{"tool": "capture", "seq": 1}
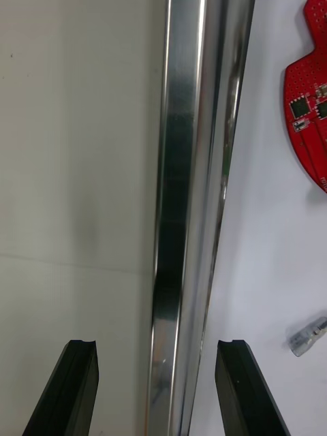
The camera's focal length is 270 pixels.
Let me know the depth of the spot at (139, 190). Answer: Estimated at 116 millimetres.
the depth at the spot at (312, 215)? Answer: 109 millimetres, roughly.
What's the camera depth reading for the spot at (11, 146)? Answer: Somewhere near 118 millimetres.
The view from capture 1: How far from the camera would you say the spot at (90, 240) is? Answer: Approximately 127 millimetres.
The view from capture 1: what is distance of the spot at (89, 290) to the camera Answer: That's 136 millimetres.
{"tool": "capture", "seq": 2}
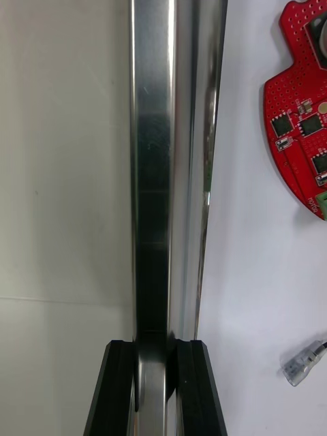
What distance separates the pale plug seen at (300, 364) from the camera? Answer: The camera is 119 millimetres from the pale plug seen at (300, 364).
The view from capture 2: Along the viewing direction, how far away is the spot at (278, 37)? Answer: 83 millimetres.
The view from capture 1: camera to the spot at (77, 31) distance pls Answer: Approximately 100 millimetres.
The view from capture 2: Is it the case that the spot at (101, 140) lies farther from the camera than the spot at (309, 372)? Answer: No
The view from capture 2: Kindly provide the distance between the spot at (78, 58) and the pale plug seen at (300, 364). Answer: roughly 152 millimetres
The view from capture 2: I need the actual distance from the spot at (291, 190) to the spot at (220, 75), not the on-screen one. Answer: It comes to 46 millimetres.
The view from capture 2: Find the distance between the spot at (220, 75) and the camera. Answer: 87 millimetres.
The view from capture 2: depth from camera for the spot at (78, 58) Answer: Close to 87 millimetres.
